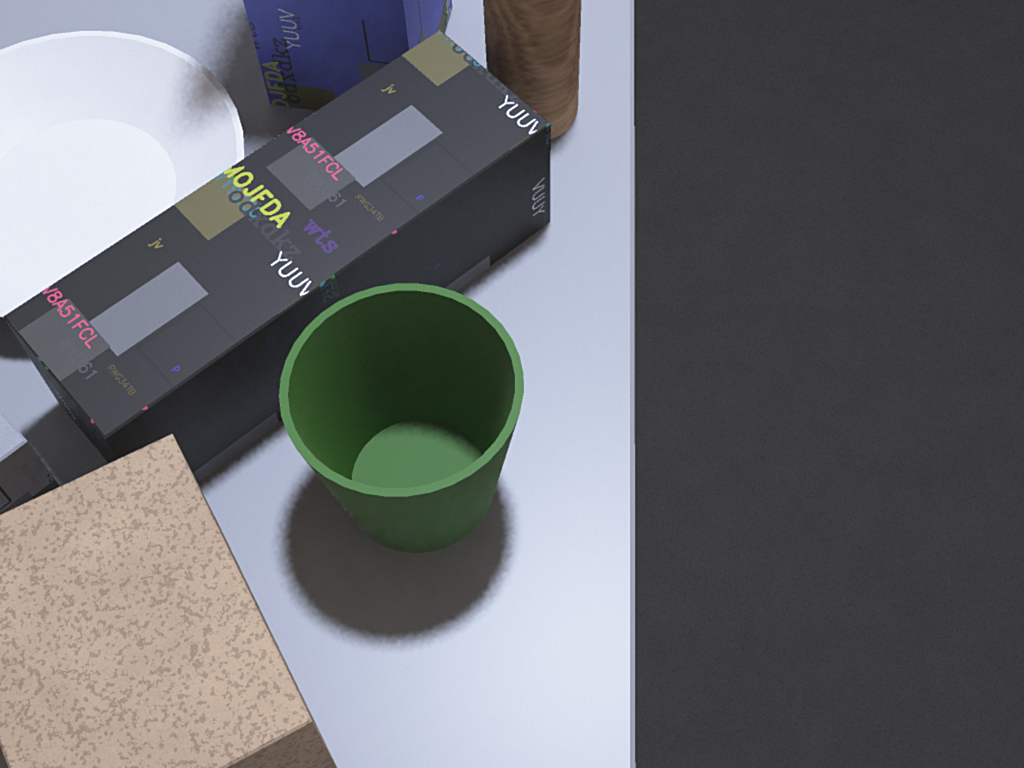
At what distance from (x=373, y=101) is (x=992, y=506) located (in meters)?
1.159

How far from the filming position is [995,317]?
1629mm

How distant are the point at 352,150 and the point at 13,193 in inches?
6.79

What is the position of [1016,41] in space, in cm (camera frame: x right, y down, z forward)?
(68.2, -46.3, 184.4)

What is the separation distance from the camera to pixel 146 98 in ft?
2.016

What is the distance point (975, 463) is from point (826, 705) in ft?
1.112

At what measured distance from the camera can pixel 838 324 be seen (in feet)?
5.343

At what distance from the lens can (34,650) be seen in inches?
16.53

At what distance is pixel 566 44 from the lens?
0.564 metres

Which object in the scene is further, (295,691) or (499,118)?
(499,118)

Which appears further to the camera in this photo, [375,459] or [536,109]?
[536,109]

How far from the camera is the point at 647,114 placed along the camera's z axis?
5.889 feet

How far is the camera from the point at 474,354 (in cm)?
49.4

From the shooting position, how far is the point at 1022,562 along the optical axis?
1.475 metres

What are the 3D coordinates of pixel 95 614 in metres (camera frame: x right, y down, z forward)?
(-0.130, 0.072, 0.425)

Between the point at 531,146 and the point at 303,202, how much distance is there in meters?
0.092
